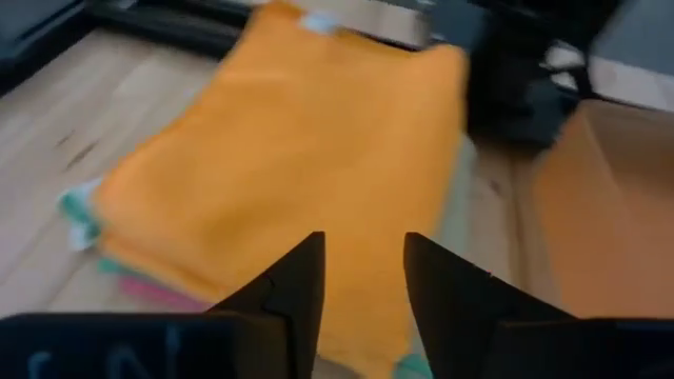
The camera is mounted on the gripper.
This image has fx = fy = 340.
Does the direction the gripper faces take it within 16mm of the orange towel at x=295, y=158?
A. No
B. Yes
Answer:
A
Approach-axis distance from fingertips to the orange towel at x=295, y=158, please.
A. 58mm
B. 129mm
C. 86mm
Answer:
C
